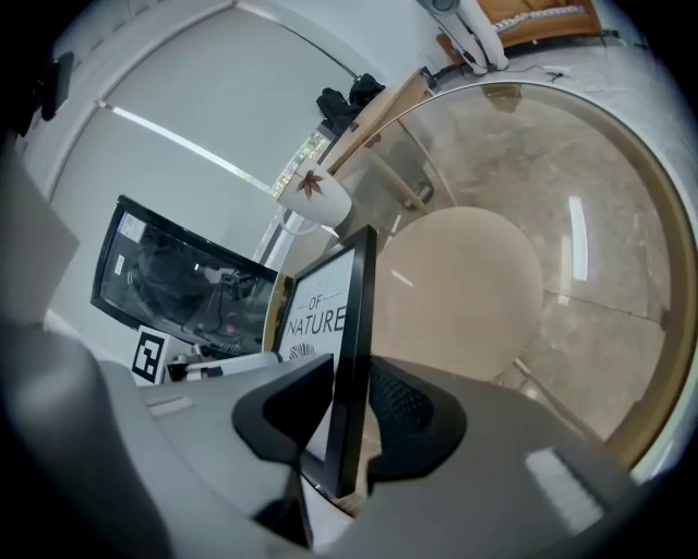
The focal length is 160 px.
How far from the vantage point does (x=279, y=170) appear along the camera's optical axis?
3.417 ft

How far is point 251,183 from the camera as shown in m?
0.960

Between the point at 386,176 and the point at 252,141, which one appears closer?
the point at 386,176

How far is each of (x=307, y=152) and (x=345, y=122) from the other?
419 mm

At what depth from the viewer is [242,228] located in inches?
39.20

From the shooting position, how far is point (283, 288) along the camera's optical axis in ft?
1.282

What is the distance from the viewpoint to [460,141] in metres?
0.675

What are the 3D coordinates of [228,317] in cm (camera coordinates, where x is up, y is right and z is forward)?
(-13.4, -40.8, 46.0)

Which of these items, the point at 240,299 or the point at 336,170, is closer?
the point at 240,299

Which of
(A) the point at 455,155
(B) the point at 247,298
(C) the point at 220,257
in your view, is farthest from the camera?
(A) the point at 455,155

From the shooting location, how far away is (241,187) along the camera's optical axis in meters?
0.929

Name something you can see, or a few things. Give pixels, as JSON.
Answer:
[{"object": "white cup", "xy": [317, 198]}]

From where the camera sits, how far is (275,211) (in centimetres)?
109.6

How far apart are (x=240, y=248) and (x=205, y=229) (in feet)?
0.898

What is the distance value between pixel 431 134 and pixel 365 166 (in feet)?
2.859

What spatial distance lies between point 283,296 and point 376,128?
60.4 cm

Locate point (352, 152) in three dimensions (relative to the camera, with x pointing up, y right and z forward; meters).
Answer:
(0.426, 0.001, 0.486)

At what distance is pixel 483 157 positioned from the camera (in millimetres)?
525
